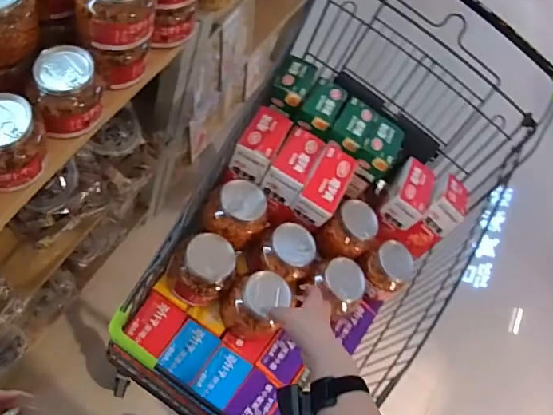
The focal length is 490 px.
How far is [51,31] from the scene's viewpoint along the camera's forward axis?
2.129 feet

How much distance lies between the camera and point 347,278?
2.878 feet

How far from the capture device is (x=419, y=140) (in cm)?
102.3

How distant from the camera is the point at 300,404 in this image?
1.743 feet

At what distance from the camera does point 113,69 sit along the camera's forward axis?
65.7cm

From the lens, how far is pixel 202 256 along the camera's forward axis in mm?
785

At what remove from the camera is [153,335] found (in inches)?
30.56

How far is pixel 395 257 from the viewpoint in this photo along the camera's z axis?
948 millimetres

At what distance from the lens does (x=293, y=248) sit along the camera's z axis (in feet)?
2.85
